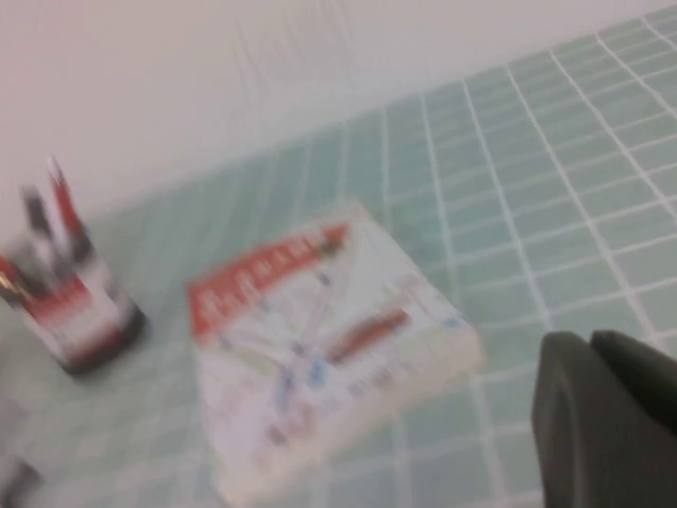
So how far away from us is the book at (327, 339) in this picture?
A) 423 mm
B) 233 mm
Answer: A)
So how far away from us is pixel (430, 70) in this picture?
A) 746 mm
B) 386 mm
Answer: A)
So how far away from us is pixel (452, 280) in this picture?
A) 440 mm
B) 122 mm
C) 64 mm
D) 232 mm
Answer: A)
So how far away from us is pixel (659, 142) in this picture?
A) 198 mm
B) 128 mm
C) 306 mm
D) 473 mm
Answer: D)
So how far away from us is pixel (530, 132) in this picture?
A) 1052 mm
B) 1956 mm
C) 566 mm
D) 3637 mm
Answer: C)
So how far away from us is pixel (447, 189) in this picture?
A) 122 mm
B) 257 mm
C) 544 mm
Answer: C)
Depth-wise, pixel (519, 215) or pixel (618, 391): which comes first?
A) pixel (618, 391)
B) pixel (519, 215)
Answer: A)
